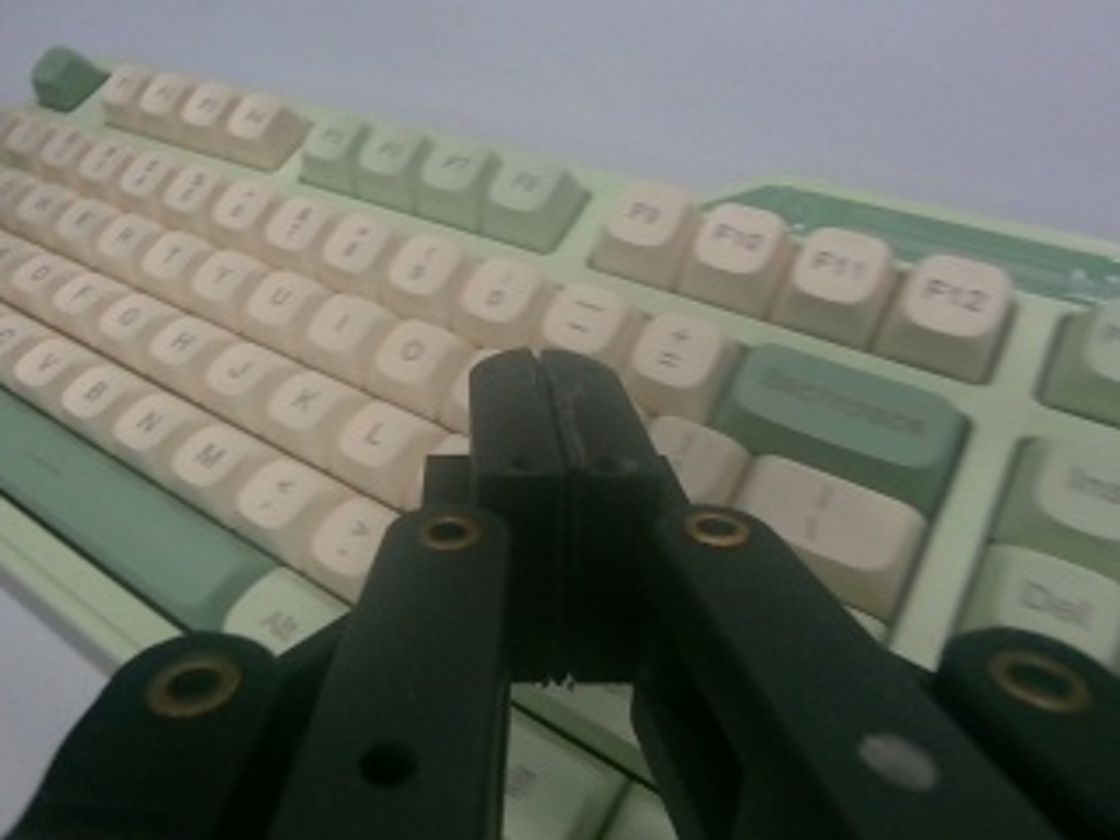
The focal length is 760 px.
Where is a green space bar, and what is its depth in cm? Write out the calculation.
Pixel: (155, 544)
Edge pixels: (53, 528), (101, 451)
Size in pixels = sqrt((101 - 53)**2 + (528 - 451)**2) = 91 px
Actual size ~ 1.8 cm
Depth = focal length * actual size / size in pixels = 760 * 1.8 / 91 = 15.0 cm
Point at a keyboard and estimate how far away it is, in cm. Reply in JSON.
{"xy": [141, 341], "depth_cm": 17.0}
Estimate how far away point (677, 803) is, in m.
0.07
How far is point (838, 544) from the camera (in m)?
0.11
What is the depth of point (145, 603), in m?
0.14
